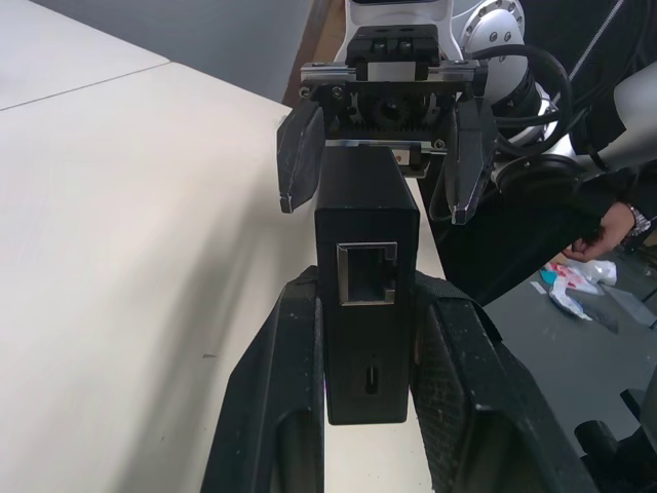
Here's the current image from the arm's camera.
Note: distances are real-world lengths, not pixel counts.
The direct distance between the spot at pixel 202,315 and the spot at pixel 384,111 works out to 137 millimeters.
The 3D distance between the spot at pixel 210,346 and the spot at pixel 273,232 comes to 118 millimeters.
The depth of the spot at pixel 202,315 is 214 millimeters.
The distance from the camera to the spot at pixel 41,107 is 317 millimeters.
